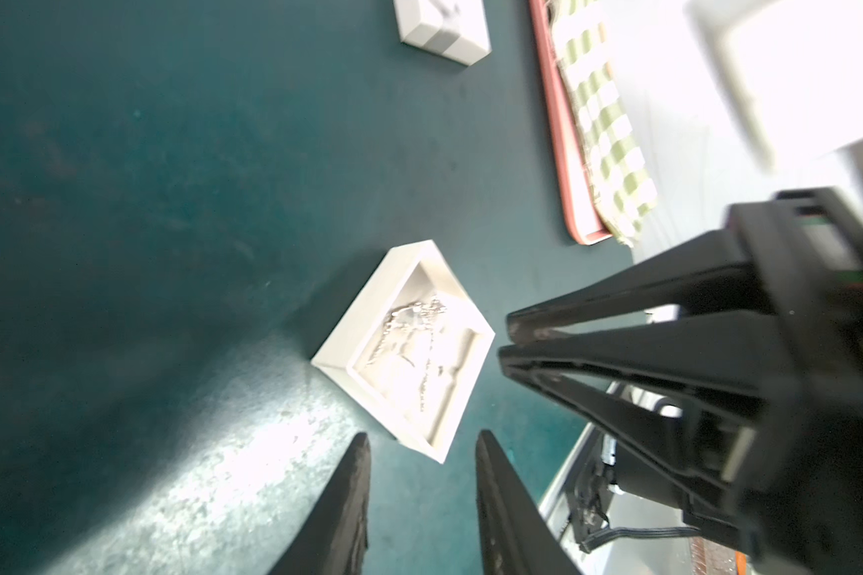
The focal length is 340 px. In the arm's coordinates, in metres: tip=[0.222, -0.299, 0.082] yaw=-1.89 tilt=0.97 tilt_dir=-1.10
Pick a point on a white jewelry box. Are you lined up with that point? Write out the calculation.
White jewelry box: pixel (352, 343)
Going straight down, the gripper lands at: (304, 410)
Error right in the picture ≈ 0.011 m
Error up in the picture ≈ 0.027 m
Picture right, in the arm's axes = (cos(yaw), sin(yaw)) = (cos(-1.89), sin(-1.89)) = (-0.314, -0.949)
Picture up, in the arm's axes = (-sin(yaw), cos(yaw)) = (0.949, -0.314)
Move = error right * picture right + error up * picture up = 0.011 * (-0.314, -0.949) + 0.027 * (0.949, -0.314) = (0.022, -0.019) m
Goal = tip + move = (0.222, -0.299) + (0.022, -0.019) = (0.244, -0.318) m
Length of the move = sqrt(0.022^2 + (-0.019)^2) = 0.029 m
Lined up (within 0.02 m)? 0.029 >= 0.02, so no
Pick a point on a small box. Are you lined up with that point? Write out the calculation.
Small box: pixel (438, 5)
Going straight down, the gripper lands at: (304, 410)
Error right in the picture ≈ 0.063 m
Error up in the picture ≈ 0.215 m
Picture right, in the arm's axes = (cos(yaw), sin(yaw)) = (cos(-1.89), sin(-1.89)) = (-0.314, -0.949)
Picture up, in the arm's axes = (-sin(yaw), cos(yaw)) = (0.949, -0.314)
Move = error right * picture right + error up * picture up = 0.063 * (-0.314, -0.949) + 0.215 * (0.949, -0.314) = (0.184, -0.127) m
Goal = tip + move = (0.222, -0.299) + (0.184, -0.127) = (0.406, -0.426) m
Length of the move = sqrt(0.184^2 + (-0.127)^2) = 0.224 m
Lined up (within 0.02 m)? 0.224 >= 0.02, so no
